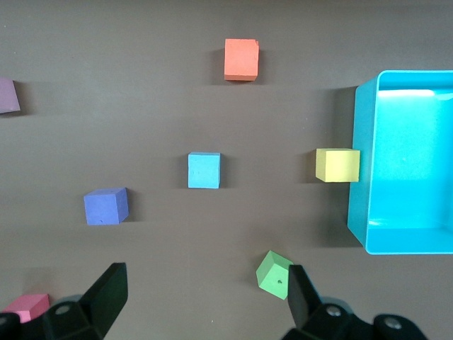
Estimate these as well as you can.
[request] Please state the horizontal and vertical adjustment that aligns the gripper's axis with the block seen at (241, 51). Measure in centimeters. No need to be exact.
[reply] 4 centimeters right, then 23 centimeters up.
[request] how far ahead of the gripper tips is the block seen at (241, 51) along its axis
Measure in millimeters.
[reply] 343 millimeters.
